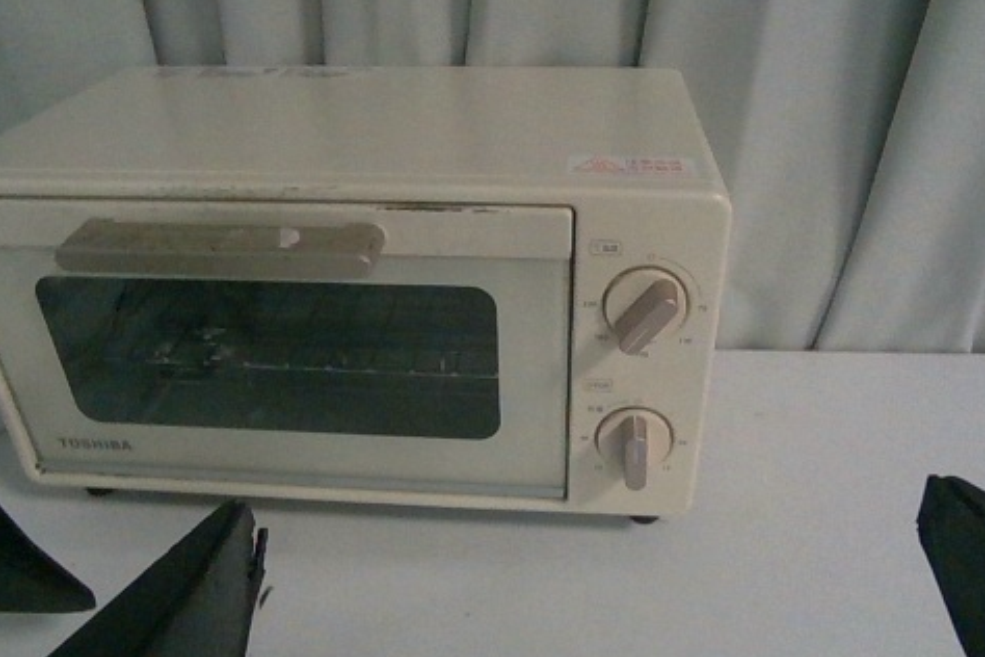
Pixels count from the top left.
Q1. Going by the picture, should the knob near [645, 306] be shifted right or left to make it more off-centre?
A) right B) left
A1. A)

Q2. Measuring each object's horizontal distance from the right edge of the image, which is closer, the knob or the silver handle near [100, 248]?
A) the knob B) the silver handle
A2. A)

